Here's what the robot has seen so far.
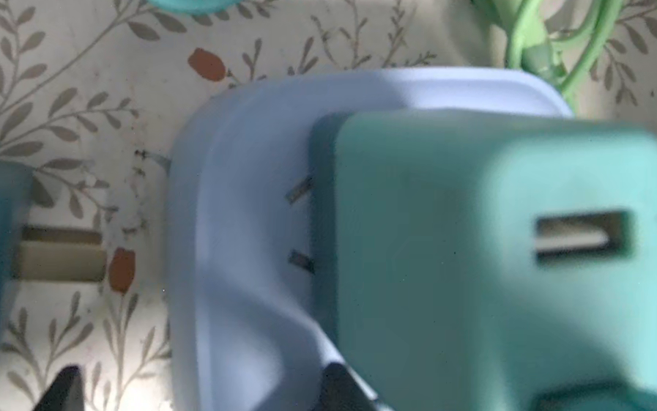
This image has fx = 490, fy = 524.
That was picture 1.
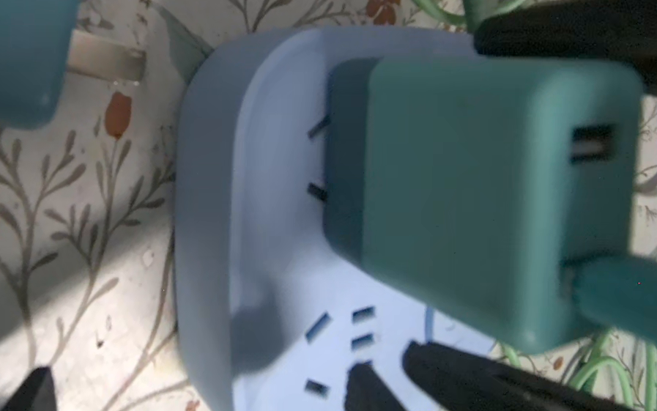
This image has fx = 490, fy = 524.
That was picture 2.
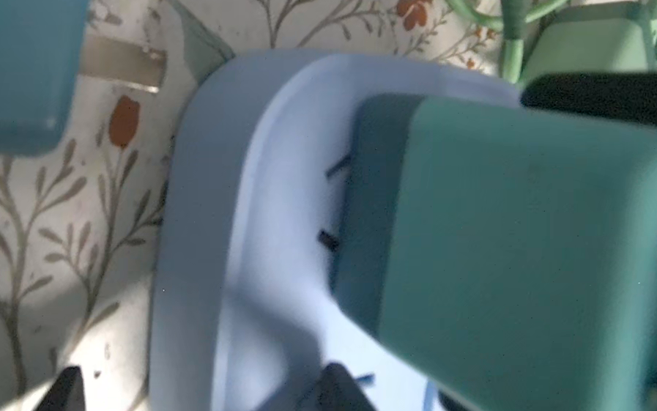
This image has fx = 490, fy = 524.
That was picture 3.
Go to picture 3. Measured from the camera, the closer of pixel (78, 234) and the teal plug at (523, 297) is the teal plug at (523, 297).
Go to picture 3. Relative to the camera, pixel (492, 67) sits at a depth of 7.1 in.
